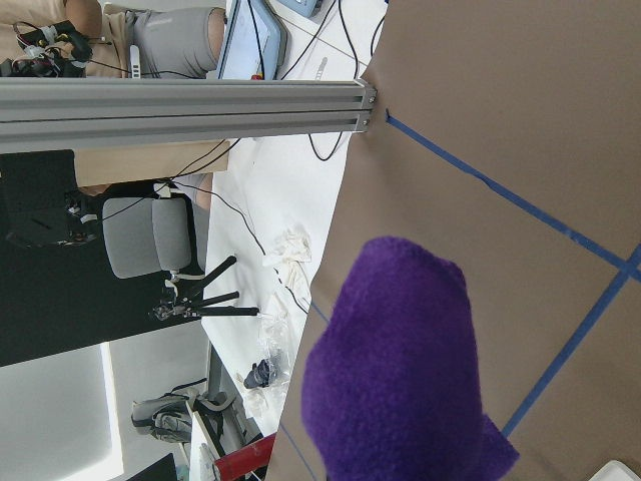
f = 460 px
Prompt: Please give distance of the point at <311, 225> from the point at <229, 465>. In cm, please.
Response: 68.4 cm

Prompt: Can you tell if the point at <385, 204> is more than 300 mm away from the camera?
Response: yes

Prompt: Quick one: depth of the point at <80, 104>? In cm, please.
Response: 44.0 cm

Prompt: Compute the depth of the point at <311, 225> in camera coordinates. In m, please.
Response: 1.034 m

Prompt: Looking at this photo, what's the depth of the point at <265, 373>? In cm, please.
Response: 128.1 cm

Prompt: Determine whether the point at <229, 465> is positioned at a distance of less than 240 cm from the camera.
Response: yes

